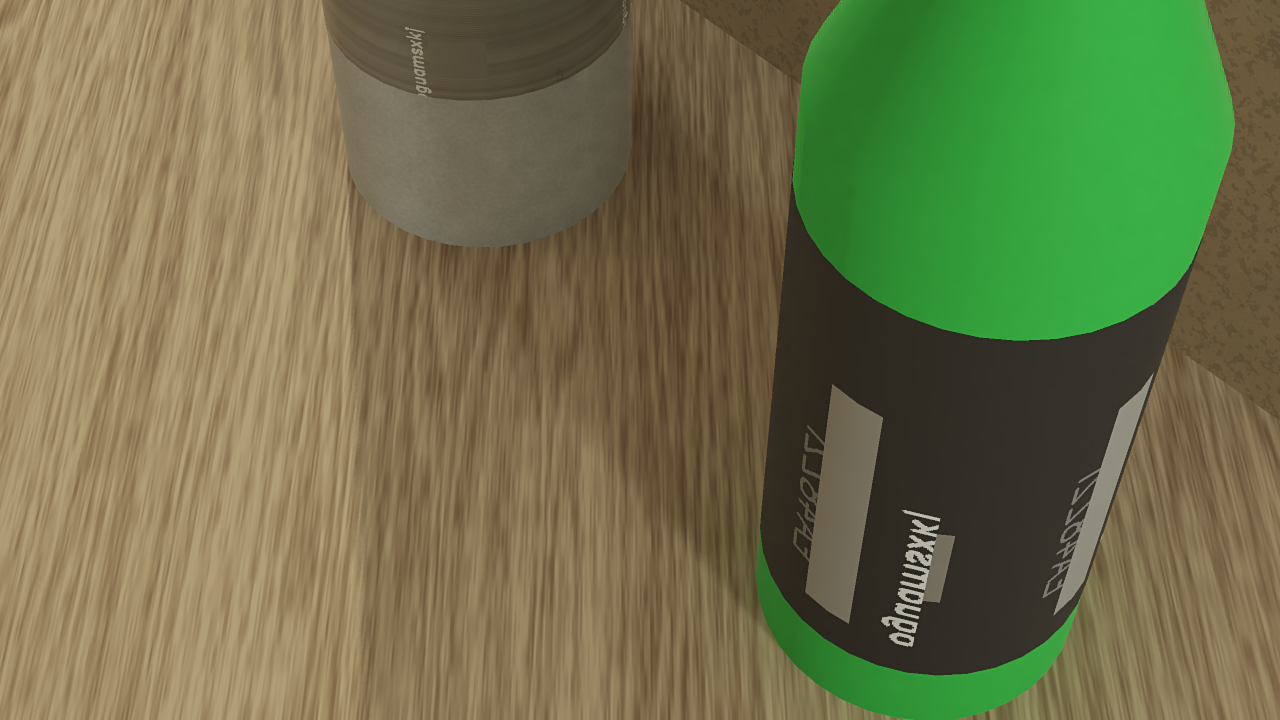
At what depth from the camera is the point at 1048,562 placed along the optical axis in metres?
0.286

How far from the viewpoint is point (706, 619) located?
330 millimetres

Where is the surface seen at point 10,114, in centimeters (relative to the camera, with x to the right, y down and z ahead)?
(-13.5, -5.3, 40.9)

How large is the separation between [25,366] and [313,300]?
0.056 metres

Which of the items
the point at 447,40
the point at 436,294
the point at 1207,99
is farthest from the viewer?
the point at 436,294

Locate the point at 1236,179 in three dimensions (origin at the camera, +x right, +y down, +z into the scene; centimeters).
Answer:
(10.4, -3.1, 33.3)

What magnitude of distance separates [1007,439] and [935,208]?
42mm

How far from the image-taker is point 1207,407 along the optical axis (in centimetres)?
36.0

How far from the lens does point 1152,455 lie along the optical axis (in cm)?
35.2

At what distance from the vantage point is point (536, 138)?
0.365 meters

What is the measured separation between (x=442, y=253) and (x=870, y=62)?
0.548 ft

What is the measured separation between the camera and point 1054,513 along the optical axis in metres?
0.275

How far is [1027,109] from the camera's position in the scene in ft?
0.726

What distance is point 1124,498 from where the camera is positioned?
0.346 meters

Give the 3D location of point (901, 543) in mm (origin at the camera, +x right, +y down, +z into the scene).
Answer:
(38, 27, 280)

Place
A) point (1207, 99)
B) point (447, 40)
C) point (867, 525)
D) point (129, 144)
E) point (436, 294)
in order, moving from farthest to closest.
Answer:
point (129, 144), point (436, 294), point (447, 40), point (867, 525), point (1207, 99)

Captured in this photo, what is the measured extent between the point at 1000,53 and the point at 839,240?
3.6 centimetres

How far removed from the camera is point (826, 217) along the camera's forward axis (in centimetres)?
24.6

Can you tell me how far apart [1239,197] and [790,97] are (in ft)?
0.363

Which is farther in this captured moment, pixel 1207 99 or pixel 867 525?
pixel 867 525

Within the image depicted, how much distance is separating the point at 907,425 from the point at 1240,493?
0.115 meters

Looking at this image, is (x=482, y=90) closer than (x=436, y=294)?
Yes

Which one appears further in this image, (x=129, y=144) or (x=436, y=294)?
(x=129, y=144)
